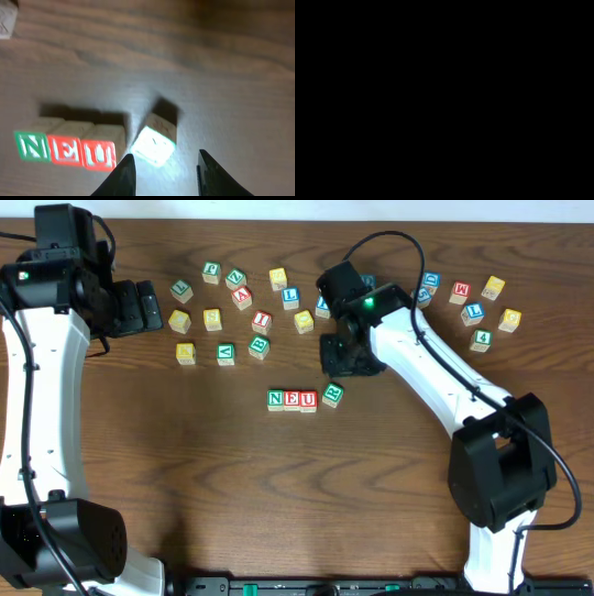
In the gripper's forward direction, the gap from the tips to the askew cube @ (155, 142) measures 2 in.
